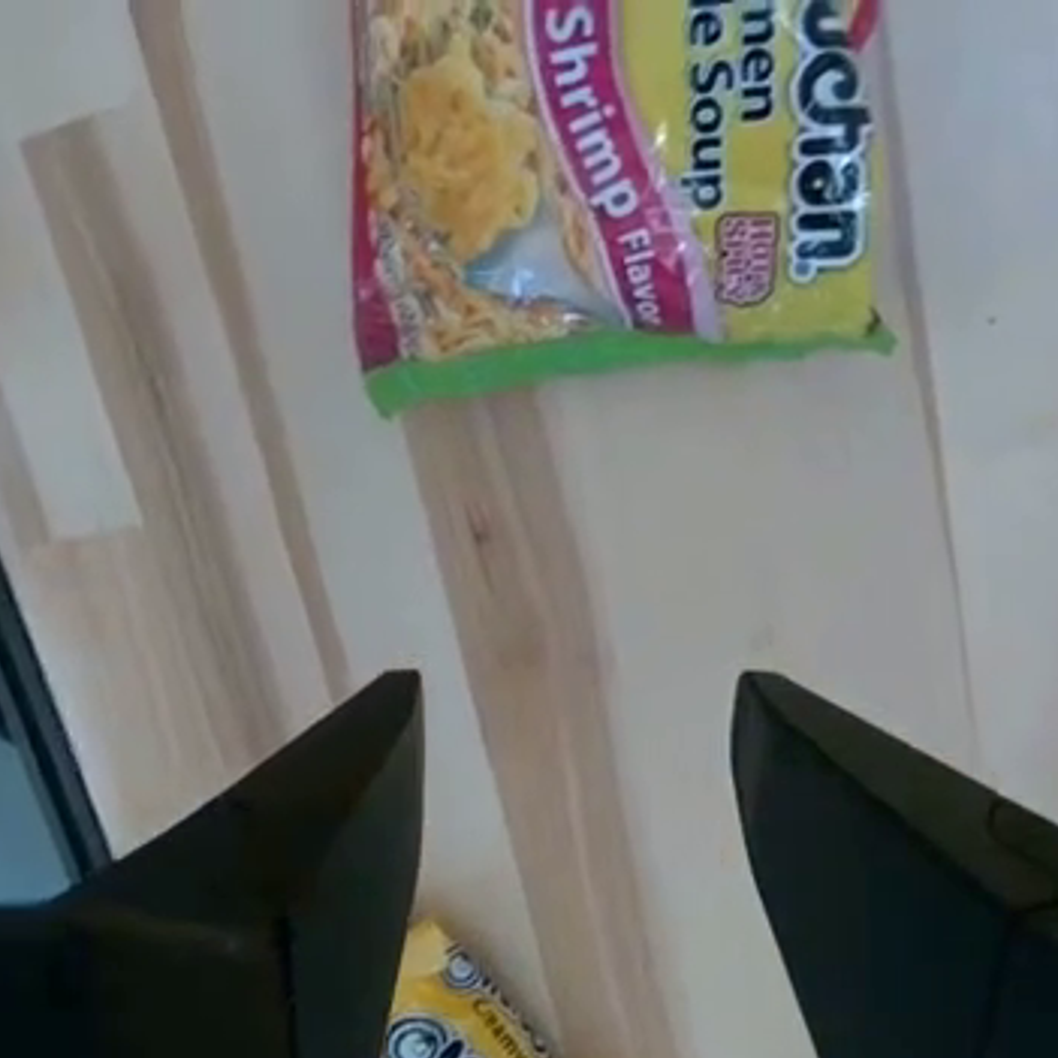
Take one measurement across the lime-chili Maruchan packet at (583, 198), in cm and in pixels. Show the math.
True span ≈ 10.9 cm
Opposite edges: (358, 206), (876, 188)
Span in pixels = √((876 − 358)² + (206 − 188)²) = 518 px
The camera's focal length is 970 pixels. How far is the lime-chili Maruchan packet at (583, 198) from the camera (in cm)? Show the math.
Depth = focal length × true span ÷ span in pixels = 970 × 10.9 ÷ 518 = 20.4 cm
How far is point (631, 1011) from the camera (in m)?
0.310
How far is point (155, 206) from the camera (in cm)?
26.3
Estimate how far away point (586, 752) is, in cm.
28.5
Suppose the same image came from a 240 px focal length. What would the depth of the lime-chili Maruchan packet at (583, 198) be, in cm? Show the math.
Depth = focal length × true span ÷ span in pixels = 240 × 10.9 ÷ 518 = 5.1 cm
